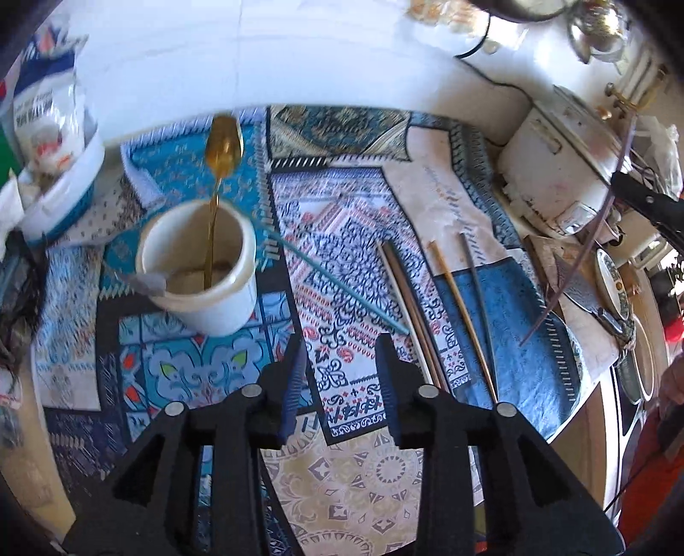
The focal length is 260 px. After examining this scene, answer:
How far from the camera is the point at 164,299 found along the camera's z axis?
13.7 centimetres

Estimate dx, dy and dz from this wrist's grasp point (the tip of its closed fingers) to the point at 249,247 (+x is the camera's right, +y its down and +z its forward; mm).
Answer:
(-62, -54, 37)

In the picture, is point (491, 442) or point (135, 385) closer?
point (491, 442)

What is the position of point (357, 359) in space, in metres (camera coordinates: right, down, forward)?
(0.014, 0.079, 0.241)

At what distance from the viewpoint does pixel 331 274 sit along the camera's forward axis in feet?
0.91

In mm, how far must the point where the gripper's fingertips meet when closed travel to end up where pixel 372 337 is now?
130

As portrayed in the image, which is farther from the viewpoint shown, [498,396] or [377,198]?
[377,198]

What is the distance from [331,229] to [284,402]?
24.5 centimetres

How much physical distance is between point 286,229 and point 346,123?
21.4 cm

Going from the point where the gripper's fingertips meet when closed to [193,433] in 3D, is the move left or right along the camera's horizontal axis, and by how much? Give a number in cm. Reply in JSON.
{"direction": "left", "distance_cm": 4.6}

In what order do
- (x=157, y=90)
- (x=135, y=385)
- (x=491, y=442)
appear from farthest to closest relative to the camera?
(x=157, y=90), (x=135, y=385), (x=491, y=442)

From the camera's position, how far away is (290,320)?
0.795 feet

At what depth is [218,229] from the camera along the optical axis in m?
0.18

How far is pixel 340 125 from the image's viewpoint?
368mm

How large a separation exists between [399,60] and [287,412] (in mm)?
434

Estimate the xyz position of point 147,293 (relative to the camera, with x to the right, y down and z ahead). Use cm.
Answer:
(-12.3, 1.1, 13.2)

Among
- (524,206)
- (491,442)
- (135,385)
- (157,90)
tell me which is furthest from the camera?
(524,206)

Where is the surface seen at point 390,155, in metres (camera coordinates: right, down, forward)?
(0.081, -0.203, 0.407)

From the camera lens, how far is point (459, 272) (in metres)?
0.32

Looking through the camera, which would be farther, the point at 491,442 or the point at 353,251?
the point at 353,251

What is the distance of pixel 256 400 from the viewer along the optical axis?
0.07 m

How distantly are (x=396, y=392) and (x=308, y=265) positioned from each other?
21.0 centimetres

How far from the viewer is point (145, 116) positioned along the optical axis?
0.25m

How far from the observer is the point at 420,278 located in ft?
0.99

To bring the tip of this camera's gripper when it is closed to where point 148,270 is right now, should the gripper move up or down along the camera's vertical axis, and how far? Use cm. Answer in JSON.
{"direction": "up", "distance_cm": 3.8}

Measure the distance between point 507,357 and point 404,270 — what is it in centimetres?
18.1

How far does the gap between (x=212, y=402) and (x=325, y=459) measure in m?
0.11
